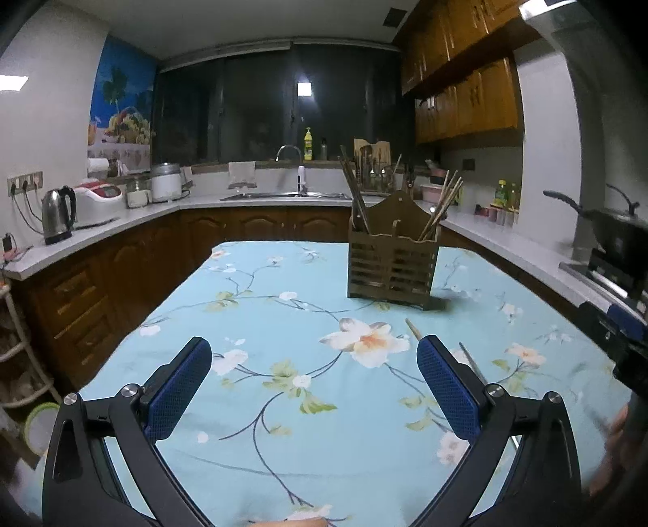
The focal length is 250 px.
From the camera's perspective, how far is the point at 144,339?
0.281 metres

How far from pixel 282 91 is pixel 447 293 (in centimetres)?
211.1

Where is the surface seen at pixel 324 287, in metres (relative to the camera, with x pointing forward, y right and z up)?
(0.464, 0.023, -0.039)

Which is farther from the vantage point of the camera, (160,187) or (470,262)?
(160,187)

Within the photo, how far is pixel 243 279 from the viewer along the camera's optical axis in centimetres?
48.8

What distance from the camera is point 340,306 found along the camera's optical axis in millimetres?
399

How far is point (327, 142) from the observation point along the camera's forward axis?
1877 mm

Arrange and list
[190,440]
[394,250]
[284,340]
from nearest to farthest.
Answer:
[190,440] < [284,340] < [394,250]

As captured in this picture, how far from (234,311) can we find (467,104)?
1509 millimetres

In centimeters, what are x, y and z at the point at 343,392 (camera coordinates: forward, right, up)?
(23.1, 3.2, -12.9)

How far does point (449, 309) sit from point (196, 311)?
1.382 feet

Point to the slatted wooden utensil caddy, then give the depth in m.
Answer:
(392, 264), 0.384 m

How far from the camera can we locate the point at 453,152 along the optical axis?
5.447 ft

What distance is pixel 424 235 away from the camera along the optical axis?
0.389 meters

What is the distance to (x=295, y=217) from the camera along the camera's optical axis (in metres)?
1.416

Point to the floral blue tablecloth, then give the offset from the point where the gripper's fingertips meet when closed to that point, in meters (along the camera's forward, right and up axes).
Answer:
[259,324], offset (0.214, -0.074, -0.048)

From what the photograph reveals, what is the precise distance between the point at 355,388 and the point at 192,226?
4.902ft

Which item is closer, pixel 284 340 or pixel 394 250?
pixel 284 340

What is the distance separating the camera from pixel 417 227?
40.5cm
